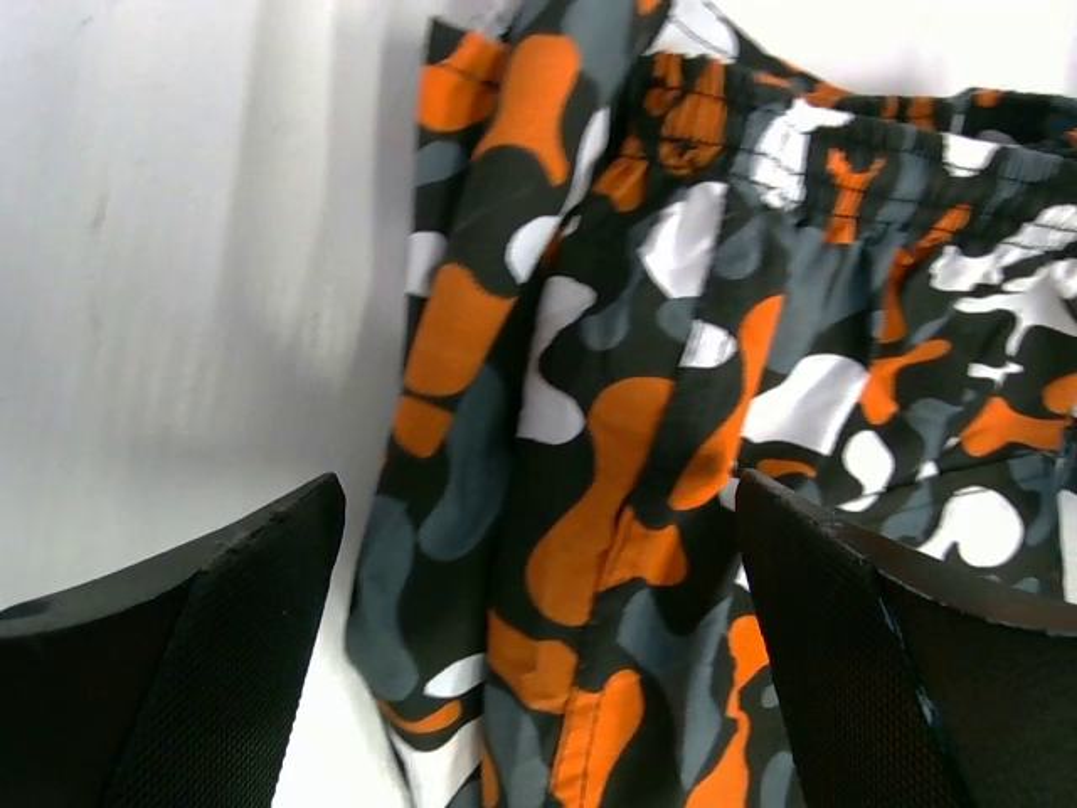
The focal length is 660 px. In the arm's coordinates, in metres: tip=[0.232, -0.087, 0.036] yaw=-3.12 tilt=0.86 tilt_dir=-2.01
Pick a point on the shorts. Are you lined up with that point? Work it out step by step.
Shorts: at (805, 285)
Where the gripper would land if lowered straight down: (533, 483)
Error right in the picture ≈ 0.066 m
Error up in the picture ≈ 0.046 m
Picture right, in the arm's axes = (cos(yaw), sin(yaw)) = (cos(-3.12), sin(-3.12)) = (-1.000, -0.022)
Picture up, in the arm's axes = (-sin(yaw), cos(yaw)) = (0.022, -1.000)
Move = error right × picture right + error up × picture up = 0.066 × (-1.000, -0.022) + 0.046 × (0.022, -1.000) = (-0.065, -0.047) m
Goal = tip + move = (0.232, -0.087) + (-0.065, -0.047) = (0.167, -0.134) m
Distance to move = √((-0.065)² + (-0.047)²) = 0.080 m
Lined up (within 0.02 m)? 0.080 ≥ 0.02, so no
